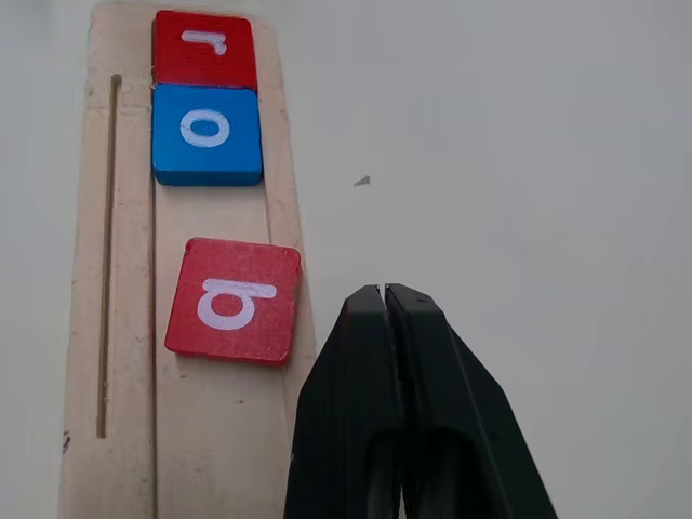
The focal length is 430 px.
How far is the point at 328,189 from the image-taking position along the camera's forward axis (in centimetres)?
14.0

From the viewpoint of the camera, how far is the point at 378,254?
13.5 centimetres

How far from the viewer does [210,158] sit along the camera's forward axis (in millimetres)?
123

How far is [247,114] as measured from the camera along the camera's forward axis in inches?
5.22

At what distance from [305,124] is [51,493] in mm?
123

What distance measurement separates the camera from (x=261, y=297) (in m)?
0.108

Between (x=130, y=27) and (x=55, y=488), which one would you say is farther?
(x=130, y=27)

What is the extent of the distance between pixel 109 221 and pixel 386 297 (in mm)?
79

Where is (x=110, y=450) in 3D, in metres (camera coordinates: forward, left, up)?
(0.095, 0.051, -0.043)

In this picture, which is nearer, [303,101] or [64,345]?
[64,345]

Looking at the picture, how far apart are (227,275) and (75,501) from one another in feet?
0.191

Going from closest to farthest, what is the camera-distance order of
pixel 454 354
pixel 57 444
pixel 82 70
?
pixel 454 354 → pixel 57 444 → pixel 82 70

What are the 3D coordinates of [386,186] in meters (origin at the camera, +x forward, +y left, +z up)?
(0.146, -0.016, 0.025)

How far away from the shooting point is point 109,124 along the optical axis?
0.414 ft

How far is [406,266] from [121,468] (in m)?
0.092

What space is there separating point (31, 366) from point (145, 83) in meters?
0.087

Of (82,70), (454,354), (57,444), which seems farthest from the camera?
(82,70)

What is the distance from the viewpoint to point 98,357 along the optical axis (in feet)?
0.337

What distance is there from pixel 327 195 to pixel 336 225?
11 mm

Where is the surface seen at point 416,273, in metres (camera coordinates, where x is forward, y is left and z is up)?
(0.136, -0.024, -0.004)

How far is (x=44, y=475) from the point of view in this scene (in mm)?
95

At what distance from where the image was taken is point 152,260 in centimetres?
11.4

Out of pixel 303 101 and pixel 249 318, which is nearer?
pixel 249 318
